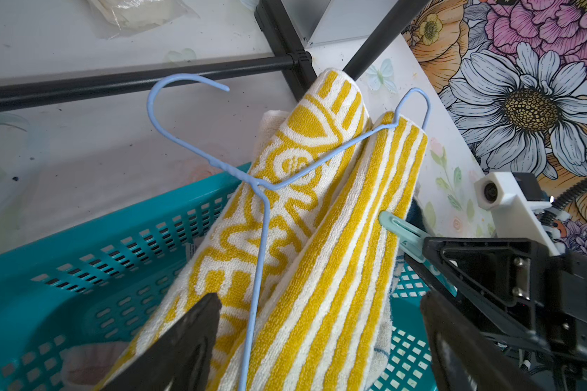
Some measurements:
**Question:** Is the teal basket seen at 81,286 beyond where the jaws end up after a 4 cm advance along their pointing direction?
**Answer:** Yes.

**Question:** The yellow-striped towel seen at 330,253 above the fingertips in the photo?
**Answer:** Yes.

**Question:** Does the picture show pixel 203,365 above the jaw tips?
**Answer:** No.

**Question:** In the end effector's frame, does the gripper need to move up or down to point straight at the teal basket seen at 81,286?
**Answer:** down

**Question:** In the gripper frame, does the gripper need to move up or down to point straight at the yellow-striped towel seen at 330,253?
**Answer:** down

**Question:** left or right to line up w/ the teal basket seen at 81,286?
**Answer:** left

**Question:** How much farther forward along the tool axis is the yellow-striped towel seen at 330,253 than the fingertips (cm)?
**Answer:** 6.0

